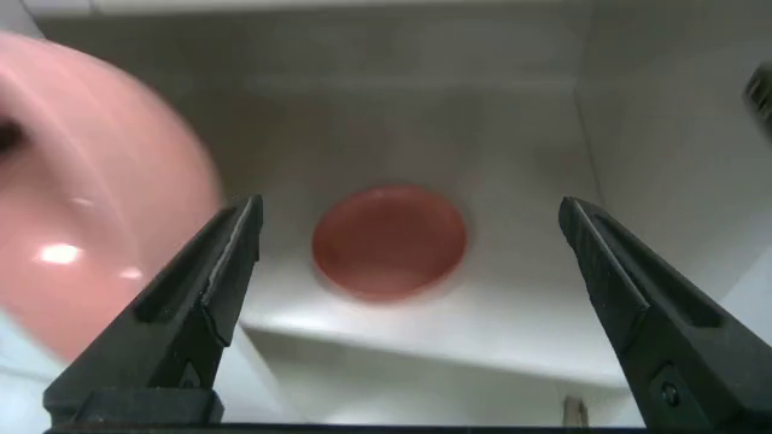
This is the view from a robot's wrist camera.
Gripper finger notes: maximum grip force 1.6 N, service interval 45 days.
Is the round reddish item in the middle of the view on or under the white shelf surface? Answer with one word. On
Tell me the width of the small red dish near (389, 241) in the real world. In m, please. roughly 0.170 metres
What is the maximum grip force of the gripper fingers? The maximum grip force of the gripper fingers is 1.6 N.
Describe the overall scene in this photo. A gripper with black fingers faces a pale, open compartment that has a round reddish item resting inside it. A larger, blurry pink rounded object fills the left edge of the view. The surroundings are mostly white and grey.
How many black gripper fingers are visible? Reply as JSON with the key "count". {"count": 2}
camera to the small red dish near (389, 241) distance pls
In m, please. roughly 0.446 metres
